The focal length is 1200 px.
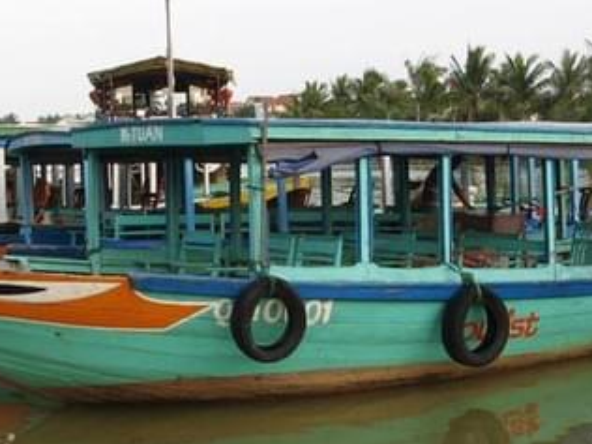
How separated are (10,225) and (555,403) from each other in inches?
275

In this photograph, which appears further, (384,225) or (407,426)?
(384,225)

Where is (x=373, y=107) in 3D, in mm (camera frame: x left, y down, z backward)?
(-3521, -5204, -55072)

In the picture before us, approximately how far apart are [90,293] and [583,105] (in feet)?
139

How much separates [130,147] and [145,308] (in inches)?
67.0

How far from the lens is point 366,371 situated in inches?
359

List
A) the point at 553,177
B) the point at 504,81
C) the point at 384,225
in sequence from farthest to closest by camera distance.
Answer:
1. the point at 504,81
2. the point at 384,225
3. the point at 553,177

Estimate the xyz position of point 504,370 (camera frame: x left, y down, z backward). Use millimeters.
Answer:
(-1735, 1235, -10114)

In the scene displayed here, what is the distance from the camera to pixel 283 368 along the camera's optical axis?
870 centimetres

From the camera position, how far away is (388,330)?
29.6 ft

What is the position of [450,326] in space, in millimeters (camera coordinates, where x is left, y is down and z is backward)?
(-1161, 792, -9126)

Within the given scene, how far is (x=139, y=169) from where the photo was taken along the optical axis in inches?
645

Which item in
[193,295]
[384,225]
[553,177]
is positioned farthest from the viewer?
[384,225]

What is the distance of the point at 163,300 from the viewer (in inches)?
320

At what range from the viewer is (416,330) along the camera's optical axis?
9.18 m

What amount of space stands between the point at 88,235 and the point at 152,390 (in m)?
2.22

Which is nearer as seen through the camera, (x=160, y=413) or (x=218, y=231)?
(x=160, y=413)

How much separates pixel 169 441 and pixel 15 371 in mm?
1238

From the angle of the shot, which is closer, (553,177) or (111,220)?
(553,177)

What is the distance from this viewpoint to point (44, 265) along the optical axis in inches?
423

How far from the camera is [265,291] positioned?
820 centimetres

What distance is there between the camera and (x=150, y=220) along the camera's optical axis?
41.8ft

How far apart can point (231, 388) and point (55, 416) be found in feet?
4.38
